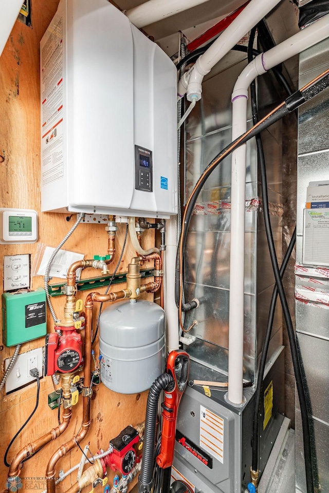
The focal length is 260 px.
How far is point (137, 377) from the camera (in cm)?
86.7
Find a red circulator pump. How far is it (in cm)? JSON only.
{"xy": [63, 351], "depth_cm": 81.9}
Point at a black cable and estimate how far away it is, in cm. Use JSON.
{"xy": [109, 285], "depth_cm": 101.4}
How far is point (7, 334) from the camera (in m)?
0.758
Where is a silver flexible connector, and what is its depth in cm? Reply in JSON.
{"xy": [51, 262], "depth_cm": 83.4}
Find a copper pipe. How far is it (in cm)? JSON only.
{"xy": [46, 437], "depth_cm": 84.3}
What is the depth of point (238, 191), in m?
0.952
